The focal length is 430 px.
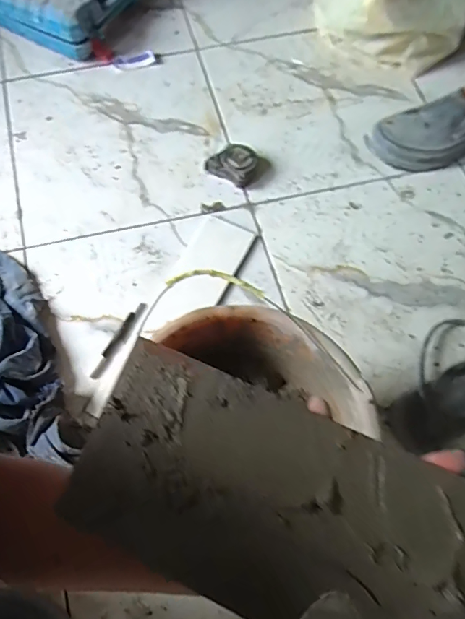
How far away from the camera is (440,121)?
33.78 inches

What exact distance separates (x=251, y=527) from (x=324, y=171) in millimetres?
727

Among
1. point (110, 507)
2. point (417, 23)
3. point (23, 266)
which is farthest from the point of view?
point (417, 23)

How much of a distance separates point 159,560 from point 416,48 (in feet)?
3.48

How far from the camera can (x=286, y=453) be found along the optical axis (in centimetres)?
27.5

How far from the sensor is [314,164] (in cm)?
86.6

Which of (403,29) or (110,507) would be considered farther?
(403,29)

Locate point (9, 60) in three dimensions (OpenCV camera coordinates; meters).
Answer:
(-0.463, -0.506, 0.892)

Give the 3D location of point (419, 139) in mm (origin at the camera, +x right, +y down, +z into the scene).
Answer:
(324, -295, 864)

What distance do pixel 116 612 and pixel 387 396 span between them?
0.48 m

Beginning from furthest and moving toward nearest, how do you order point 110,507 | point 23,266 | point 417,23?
point 417,23 → point 23,266 → point 110,507

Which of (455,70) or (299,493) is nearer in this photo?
(299,493)

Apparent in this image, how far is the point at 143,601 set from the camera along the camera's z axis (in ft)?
1.67

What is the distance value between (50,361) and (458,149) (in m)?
0.80

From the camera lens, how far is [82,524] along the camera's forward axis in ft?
0.81

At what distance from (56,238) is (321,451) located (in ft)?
2.05

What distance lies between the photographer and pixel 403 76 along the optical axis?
1002mm

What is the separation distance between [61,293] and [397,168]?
0.65 metres

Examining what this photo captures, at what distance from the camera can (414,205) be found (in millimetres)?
849

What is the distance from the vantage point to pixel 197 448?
268 mm

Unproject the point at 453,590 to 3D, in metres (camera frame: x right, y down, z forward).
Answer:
(0.130, 0.170, 0.262)

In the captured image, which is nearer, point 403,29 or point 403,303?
point 403,303

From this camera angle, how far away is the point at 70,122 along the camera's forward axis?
838 mm
